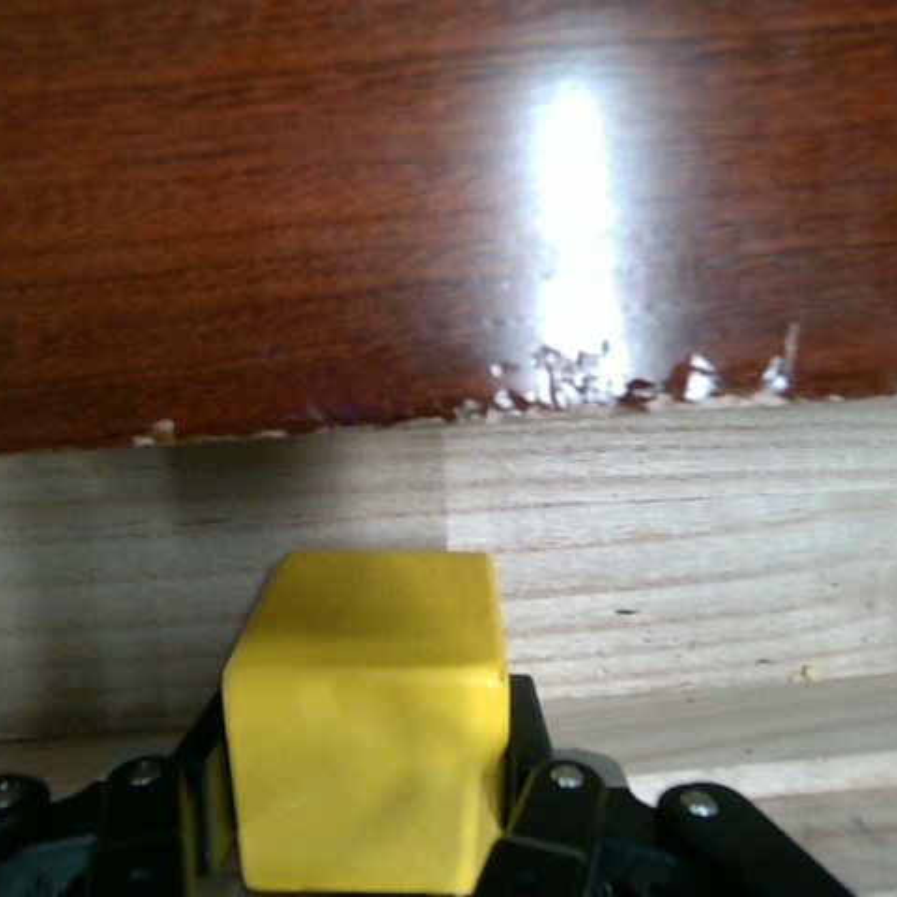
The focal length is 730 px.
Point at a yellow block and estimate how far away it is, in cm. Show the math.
Pixel: (365, 681)
Edges: (227, 722), (507, 722)
Size in the image = 507 − 227 = 280 px
Real size ≈ 4.9 cm
Depth = focal length × real size / size in the image = 730 × 4.9 / 280 = 12.8 cm
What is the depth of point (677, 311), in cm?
10.4
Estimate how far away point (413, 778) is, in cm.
12.8
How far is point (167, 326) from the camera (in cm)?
9.9
